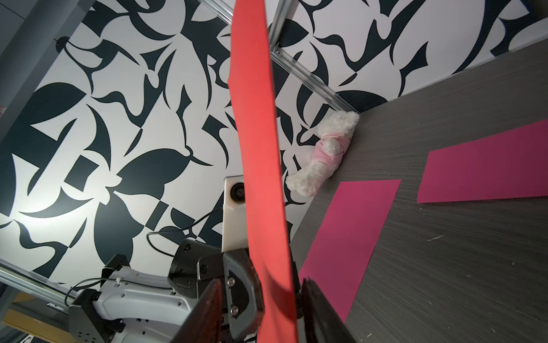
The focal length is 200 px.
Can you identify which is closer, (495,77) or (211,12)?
(495,77)

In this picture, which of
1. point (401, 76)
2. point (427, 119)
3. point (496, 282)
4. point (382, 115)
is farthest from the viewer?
point (382, 115)

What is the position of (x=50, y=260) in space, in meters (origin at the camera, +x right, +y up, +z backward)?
(-0.710, -0.263, -0.599)

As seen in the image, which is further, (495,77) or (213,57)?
(213,57)

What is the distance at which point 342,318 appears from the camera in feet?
1.23

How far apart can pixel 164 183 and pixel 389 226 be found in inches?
26.12

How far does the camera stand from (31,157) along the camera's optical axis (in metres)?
0.58

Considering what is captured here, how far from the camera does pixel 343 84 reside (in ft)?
2.28

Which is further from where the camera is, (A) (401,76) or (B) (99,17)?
(B) (99,17)

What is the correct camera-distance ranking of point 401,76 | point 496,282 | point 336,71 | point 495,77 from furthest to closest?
point 336,71 → point 401,76 → point 495,77 → point 496,282

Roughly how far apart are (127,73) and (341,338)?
83.1cm

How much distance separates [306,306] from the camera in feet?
0.27

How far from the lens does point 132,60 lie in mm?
635

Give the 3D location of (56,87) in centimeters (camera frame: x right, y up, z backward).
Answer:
(-66.9, 24.0, -59.0)

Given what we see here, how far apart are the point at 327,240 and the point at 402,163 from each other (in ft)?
0.81

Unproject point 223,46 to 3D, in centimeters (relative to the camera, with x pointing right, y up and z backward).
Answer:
(-17.9, 40.4, -69.7)

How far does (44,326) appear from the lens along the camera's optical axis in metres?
0.54

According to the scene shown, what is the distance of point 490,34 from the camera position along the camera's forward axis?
0.38 m

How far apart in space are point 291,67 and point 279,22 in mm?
162

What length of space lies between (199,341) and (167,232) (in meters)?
0.72

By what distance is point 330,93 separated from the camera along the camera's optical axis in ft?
2.47

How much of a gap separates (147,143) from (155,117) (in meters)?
0.09

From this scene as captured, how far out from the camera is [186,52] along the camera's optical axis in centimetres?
67.1
